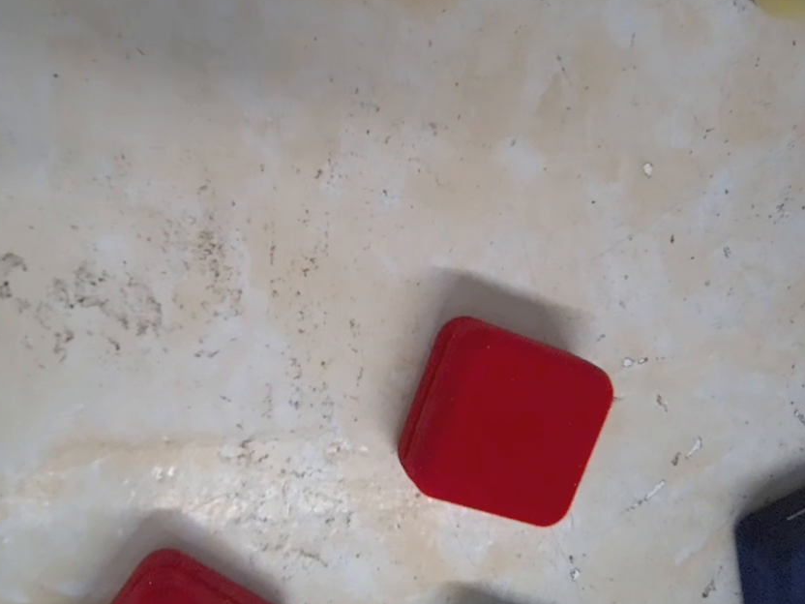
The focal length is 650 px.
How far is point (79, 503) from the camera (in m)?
0.197
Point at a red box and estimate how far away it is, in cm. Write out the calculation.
Location: (511, 407)
Edges: (417, 394), (589, 458)
Apparent span = √((589 - 417)² + (458 - 394)²) = 184 px
Real span ≈ 6.0 cm
Distance = focal length · real span / apparent span = 650 · 6.0 / 184 = 21.2 cm
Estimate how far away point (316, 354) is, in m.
0.206
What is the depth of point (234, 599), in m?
0.204
